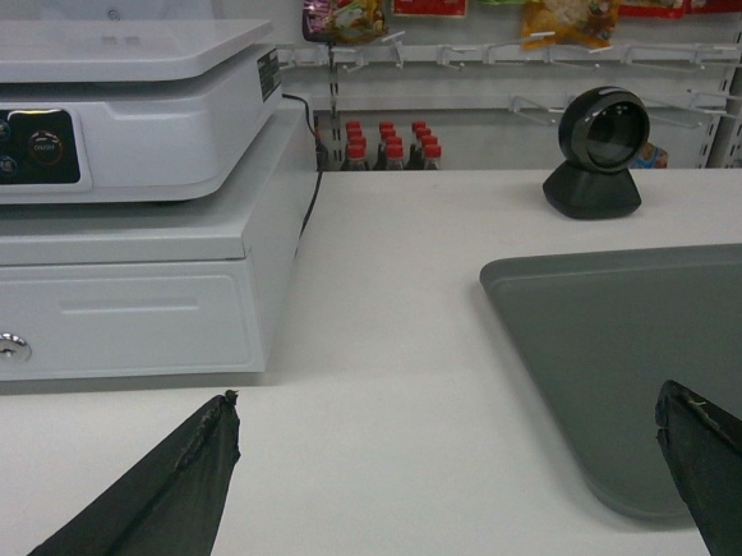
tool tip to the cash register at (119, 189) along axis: 19 centimeters.
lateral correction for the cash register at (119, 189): Left.
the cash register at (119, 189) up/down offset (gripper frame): Down: 2 centimeters.
